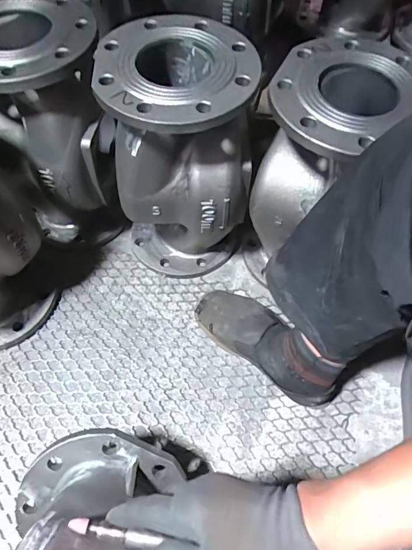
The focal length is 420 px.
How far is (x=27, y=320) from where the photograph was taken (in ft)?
2.349

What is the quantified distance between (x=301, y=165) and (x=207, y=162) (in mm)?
134

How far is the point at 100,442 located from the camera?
507mm

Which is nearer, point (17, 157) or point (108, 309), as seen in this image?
point (17, 157)

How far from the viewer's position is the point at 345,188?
42.7 cm

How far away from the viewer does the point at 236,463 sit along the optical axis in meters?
0.642

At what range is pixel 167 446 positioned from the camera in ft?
2.127

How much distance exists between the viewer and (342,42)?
1.841 feet

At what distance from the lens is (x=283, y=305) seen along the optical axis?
1.764 ft

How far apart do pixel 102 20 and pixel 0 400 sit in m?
0.657

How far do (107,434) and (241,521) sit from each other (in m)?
0.246

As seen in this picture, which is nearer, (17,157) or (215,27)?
(215,27)

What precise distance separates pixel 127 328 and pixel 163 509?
43.1cm

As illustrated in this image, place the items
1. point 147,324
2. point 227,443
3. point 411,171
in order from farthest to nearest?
point 147,324
point 227,443
point 411,171

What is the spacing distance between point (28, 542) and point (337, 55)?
24.50 inches

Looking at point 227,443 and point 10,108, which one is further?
point 227,443

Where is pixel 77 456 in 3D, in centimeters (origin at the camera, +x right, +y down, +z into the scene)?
(-15.7, 22.1, 50.7)

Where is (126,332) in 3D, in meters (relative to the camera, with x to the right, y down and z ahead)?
(-0.140, 0.102, 0.737)

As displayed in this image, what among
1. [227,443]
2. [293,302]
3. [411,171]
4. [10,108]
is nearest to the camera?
[411,171]

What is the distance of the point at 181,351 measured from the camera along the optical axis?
72.4 centimetres

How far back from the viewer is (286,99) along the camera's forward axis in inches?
19.12

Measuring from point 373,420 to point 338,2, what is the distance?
80.5cm

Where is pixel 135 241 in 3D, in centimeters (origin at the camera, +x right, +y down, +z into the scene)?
(-13.9, -6.7, 82.4)
